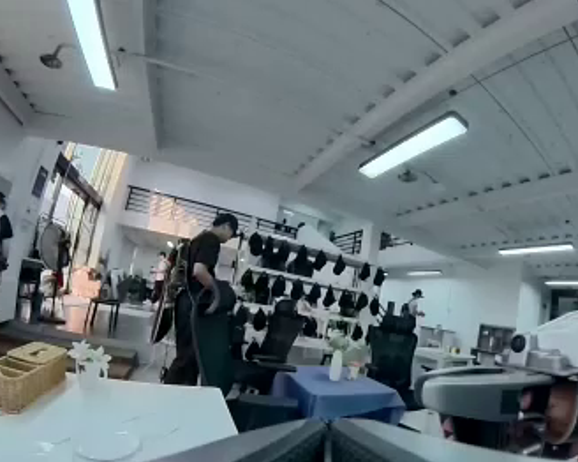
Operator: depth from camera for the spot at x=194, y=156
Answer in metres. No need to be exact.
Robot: 3.74 m.
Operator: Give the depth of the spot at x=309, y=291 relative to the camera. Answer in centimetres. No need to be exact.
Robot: 333 cm.
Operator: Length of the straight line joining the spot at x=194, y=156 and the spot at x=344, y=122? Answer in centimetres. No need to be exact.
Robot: 214 cm.
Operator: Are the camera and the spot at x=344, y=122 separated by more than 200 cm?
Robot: Yes.
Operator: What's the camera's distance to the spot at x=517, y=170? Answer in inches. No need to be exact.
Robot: 96 in.
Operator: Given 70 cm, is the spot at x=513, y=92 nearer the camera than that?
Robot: No.
